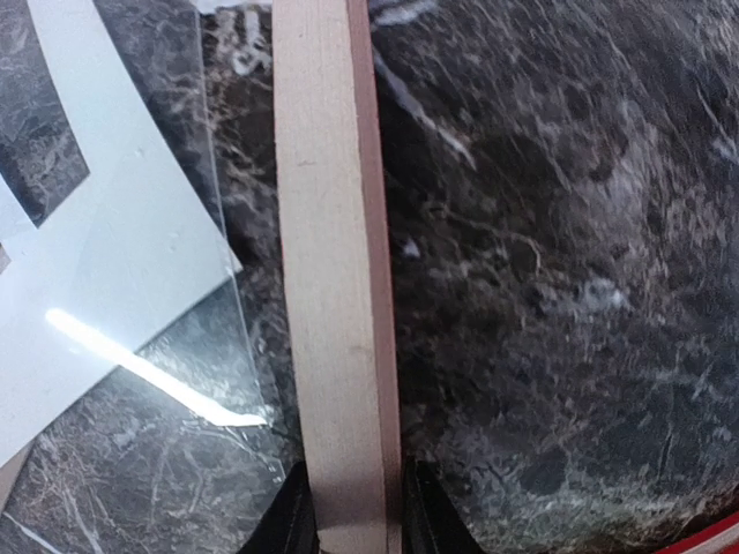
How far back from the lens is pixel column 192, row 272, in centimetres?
Depth: 10 cm.
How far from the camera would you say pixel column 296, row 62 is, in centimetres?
Looks like 7 cm.
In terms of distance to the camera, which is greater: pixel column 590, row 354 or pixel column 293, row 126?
Pixel column 590, row 354 is deeper.
